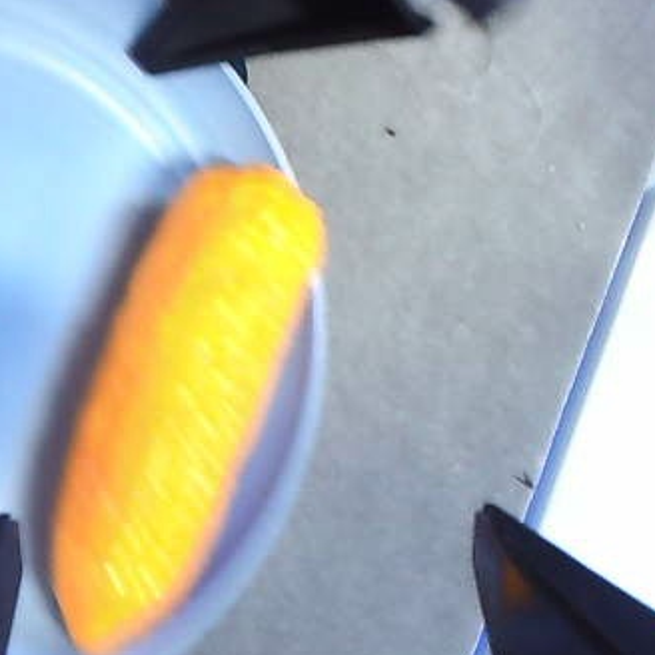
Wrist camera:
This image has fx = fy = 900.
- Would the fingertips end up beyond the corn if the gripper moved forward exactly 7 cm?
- no
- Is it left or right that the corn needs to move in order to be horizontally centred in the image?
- right
